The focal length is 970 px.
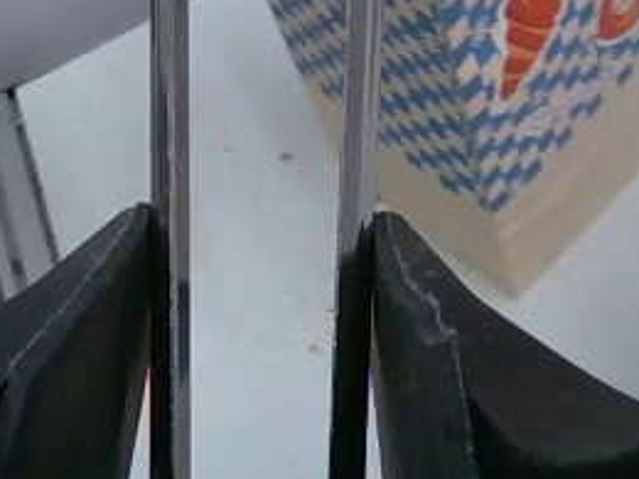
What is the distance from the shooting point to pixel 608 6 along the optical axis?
1.398 feet

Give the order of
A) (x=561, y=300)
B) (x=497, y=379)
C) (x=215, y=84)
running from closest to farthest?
(x=497, y=379) < (x=561, y=300) < (x=215, y=84)

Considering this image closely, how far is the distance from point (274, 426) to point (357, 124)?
0.410 m

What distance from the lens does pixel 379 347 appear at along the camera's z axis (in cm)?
12.8

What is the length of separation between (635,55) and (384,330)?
40.0 centimetres

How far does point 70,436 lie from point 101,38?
2.443 feet

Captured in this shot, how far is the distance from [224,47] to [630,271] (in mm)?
338

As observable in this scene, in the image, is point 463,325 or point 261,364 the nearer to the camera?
point 463,325

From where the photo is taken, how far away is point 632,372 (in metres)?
0.517

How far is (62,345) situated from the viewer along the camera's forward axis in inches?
3.69

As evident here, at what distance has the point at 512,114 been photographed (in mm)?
420

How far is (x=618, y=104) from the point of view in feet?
1.621

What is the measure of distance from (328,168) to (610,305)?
200mm

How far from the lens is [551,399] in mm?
81

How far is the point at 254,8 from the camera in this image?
72.6 cm

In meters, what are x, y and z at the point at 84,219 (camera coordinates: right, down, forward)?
(-0.163, -0.014, 0.670)

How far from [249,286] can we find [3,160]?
0.824 feet

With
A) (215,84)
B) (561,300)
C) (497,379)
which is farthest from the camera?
(215,84)

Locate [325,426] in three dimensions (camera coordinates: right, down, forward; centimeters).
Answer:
(0.3, 10.2, 55.1)

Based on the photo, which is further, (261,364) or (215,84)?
(215,84)

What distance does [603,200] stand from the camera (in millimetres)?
554

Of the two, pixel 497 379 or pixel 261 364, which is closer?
pixel 497 379

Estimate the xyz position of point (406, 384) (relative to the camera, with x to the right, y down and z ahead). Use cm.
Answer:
(0.9, 1.4, 9.9)
